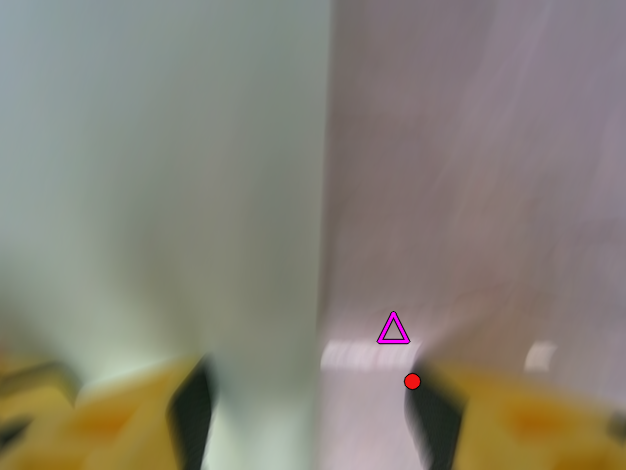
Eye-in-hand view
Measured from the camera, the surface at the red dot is 0.089 metres away.
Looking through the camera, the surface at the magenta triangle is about 0.081 metres away.
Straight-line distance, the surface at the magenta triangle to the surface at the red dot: 0.018 metres.
